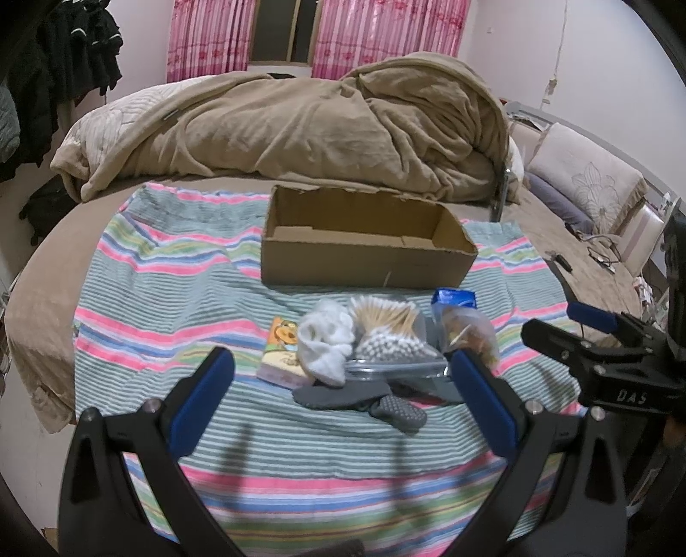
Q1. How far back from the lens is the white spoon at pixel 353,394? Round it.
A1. This photo doesn't show any white spoon.

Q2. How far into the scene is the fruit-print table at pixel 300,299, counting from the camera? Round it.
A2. No fruit-print table in view, so I can't say.

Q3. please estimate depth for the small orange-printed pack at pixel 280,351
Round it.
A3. 8 inches

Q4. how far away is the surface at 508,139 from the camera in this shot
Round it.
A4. 22 inches

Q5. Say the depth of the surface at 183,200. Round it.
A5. 14 inches

